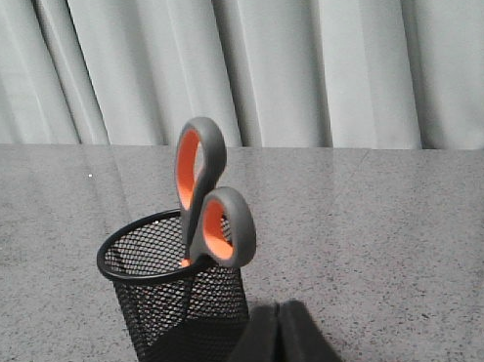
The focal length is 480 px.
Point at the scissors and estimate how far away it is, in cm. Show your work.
Position in the image: (204, 204)
Edge pixels: (209, 119), (219, 263)
Span in pixels = sqrt((219 - 209)^2 + (263 - 119)^2) = 144 px
Real span ≈ 7.2 cm
Distance from the camera = focal length * real span / span in pixels = 480 * 7.2 / 144 = 24.0 cm
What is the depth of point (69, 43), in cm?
81.1
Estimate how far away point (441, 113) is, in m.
0.689
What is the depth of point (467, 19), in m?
0.619
